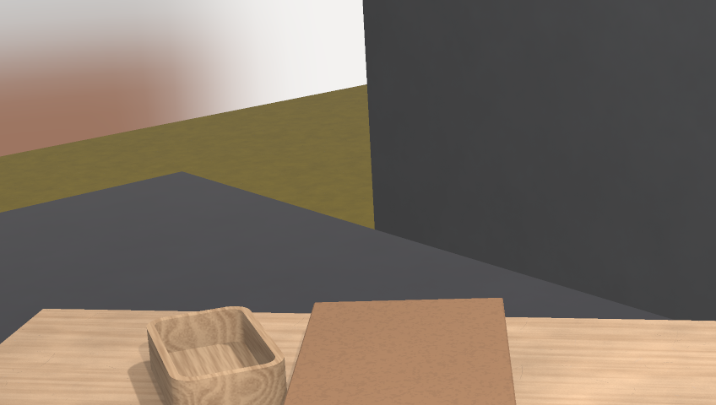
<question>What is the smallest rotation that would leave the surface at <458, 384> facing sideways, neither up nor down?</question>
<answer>90°</answer>
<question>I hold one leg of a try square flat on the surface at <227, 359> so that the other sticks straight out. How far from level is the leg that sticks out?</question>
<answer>90°</answer>
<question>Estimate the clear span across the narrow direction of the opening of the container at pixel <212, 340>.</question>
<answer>56 mm</answer>
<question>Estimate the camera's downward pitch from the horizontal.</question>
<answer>16°</answer>
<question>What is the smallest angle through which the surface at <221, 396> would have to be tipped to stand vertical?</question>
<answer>0°</answer>
